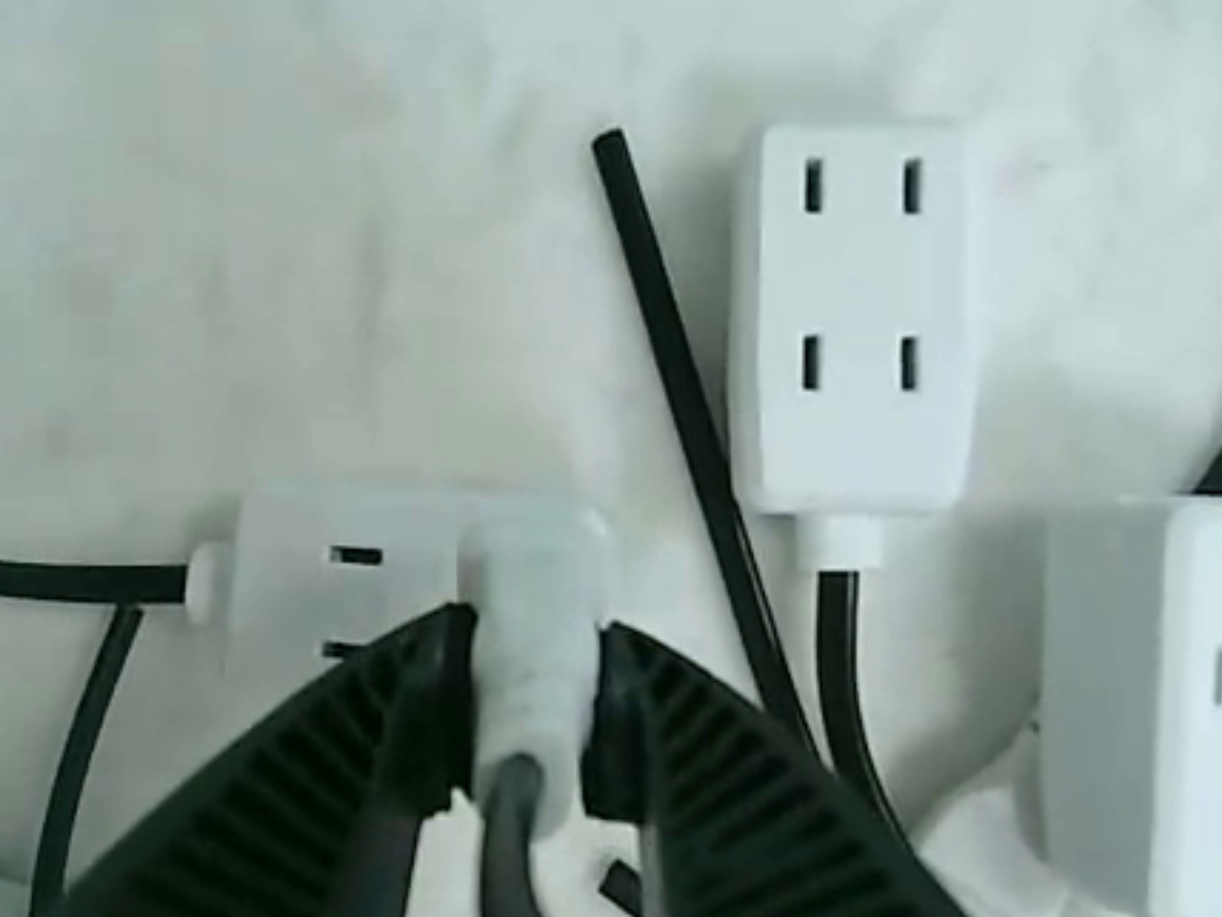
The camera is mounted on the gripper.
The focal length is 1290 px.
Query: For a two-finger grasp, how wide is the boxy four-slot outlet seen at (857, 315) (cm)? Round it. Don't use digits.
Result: three centimetres
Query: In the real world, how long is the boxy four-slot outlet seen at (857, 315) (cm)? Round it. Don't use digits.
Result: five centimetres
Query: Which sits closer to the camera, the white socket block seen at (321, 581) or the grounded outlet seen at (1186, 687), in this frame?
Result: the grounded outlet
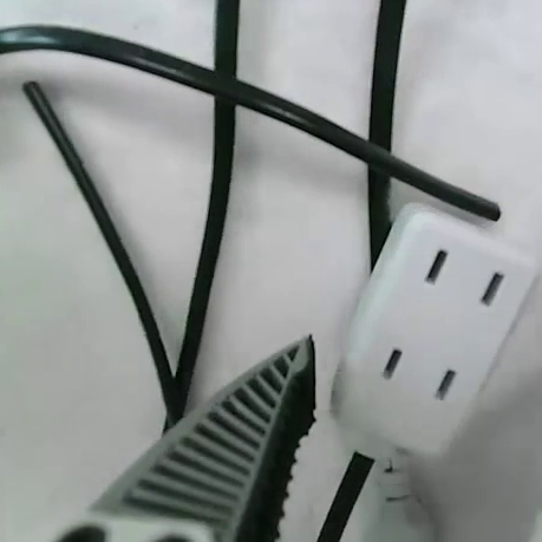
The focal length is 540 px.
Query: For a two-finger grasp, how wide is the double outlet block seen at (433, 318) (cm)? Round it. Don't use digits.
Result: three centimetres
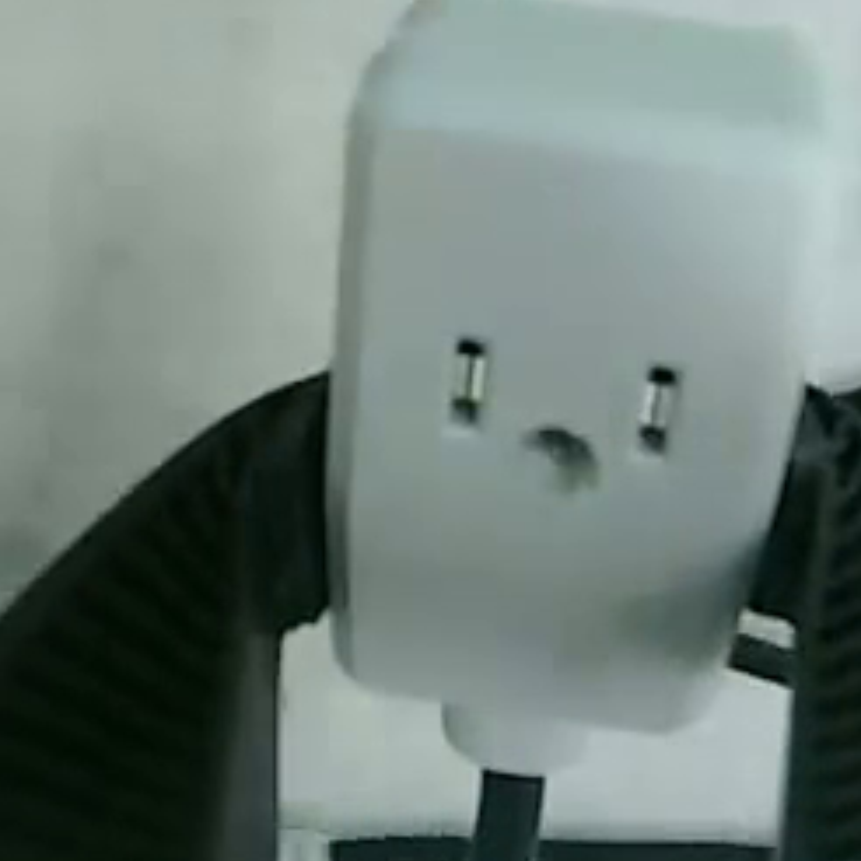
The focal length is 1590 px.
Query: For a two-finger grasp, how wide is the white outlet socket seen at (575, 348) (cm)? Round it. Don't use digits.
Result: three centimetres
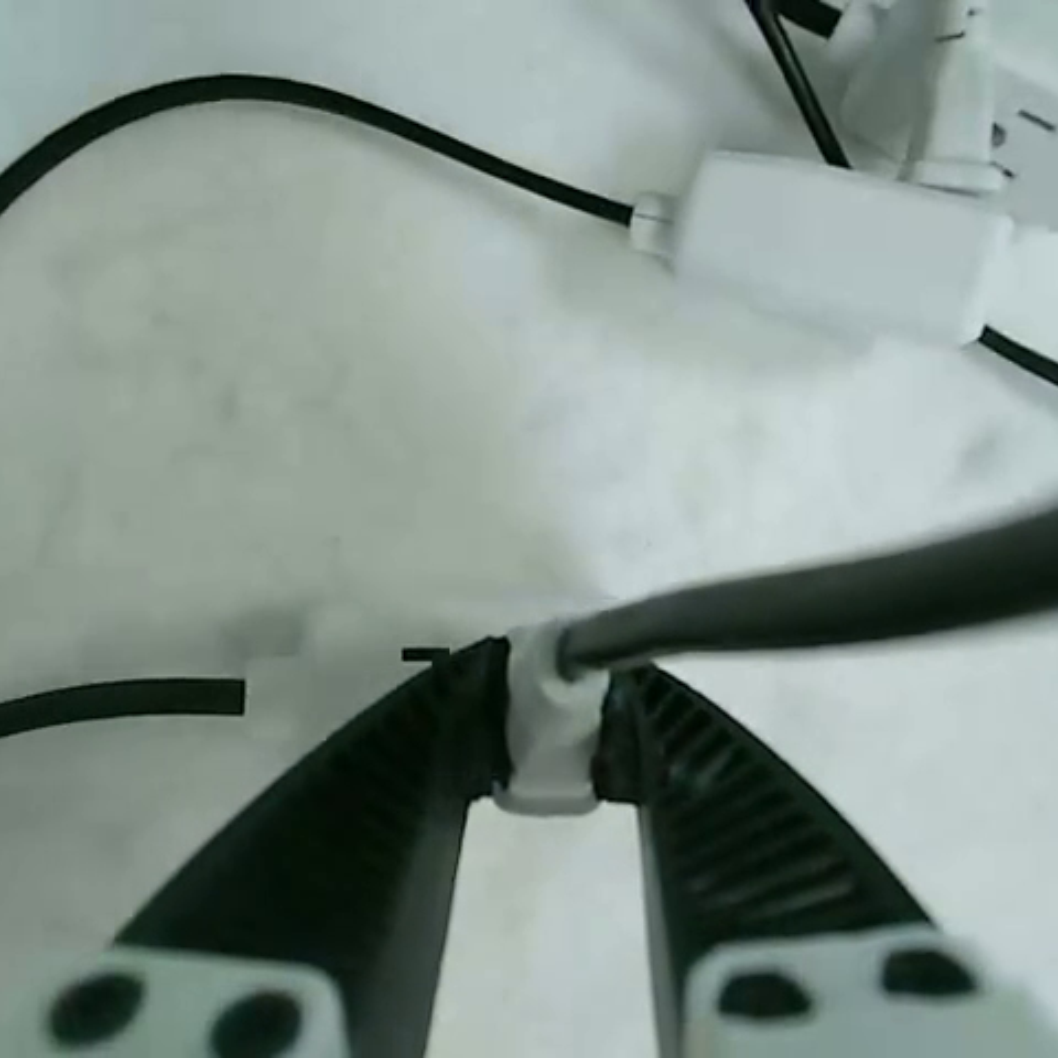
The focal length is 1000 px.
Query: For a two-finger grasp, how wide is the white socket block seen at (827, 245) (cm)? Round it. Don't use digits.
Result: two centimetres
